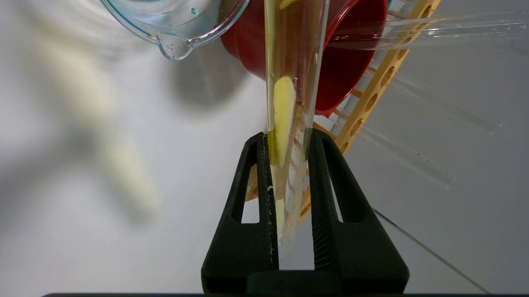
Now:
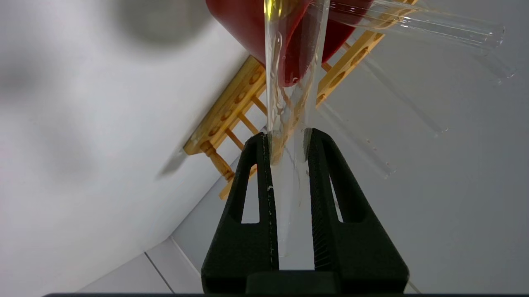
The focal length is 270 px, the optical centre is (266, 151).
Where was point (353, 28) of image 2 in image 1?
[372, 51]
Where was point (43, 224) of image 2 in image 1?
[128, 281]
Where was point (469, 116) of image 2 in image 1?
out of view
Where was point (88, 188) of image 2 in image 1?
[162, 243]
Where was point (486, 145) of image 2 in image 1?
out of view
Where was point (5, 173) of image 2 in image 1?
[101, 233]
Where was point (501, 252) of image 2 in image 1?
out of view
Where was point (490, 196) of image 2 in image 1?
out of view
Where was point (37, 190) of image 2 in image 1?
[123, 248]
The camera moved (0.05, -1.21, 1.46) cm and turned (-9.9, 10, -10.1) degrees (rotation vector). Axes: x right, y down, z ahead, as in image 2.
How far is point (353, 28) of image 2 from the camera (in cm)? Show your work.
In image 1: (372, 51)
Lens distortion: small
Corrected for the turn = (372, 51) rotated by (9.9, -10, 10.1) degrees = (346, 19)
Shift in y = 19 - 28 = -9 px, too small to triangulate
Estimated depth ≈ 17.7 cm
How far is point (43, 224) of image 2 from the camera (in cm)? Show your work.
In image 1: (128, 281)
Lens distortion: small
Corrected for the turn = (128, 281) rotated by (9.9, -10, 10.1) degrees = (55, 208)
Shift in y = 208 - 224 = -16 px
Pixels from centre = 208 - 151 = 57 px
Depth = (focal length * move down - pixels from centre * move ahead) / shift = (270 * (-1.21) - 57 * 1.46) / (-16) = (-326.7 - 83.22) / (-16) = -409.92 / (-16) = 25.6 cm
